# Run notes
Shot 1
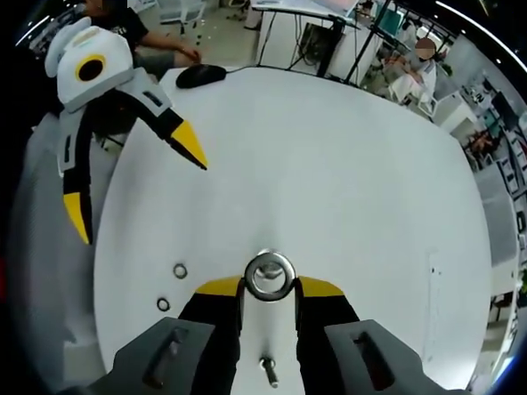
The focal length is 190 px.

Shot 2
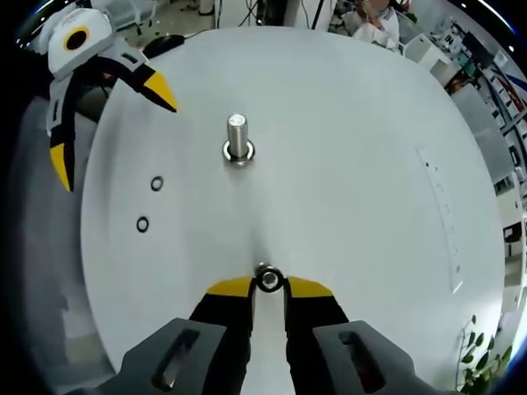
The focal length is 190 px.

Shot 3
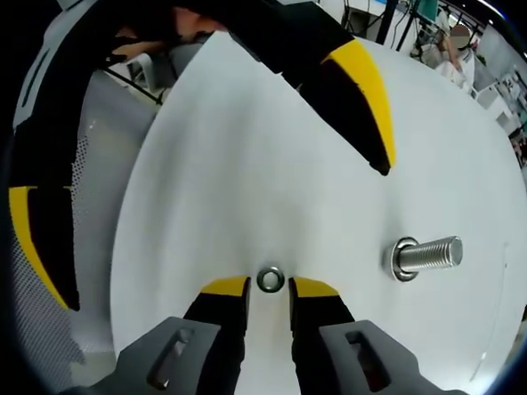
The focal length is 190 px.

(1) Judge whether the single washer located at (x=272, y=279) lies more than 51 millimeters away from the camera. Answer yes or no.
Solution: yes
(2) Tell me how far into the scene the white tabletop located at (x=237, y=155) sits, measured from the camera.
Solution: around 156 millimeters
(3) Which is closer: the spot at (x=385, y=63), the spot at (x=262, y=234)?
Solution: the spot at (x=262, y=234)
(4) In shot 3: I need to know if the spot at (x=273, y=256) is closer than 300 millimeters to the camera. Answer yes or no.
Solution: yes
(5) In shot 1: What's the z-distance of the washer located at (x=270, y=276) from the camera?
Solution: around 202 millimeters
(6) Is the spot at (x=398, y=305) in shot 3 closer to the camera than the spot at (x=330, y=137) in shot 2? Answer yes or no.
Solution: yes
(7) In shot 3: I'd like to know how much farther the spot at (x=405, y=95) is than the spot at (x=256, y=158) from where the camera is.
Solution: around 36 millimeters
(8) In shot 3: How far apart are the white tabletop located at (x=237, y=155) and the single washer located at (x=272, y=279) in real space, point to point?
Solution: around 103 millimeters
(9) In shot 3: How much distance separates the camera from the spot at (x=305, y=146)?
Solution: around 157 millimeters
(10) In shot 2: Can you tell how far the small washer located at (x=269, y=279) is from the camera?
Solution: around 128 millimeters
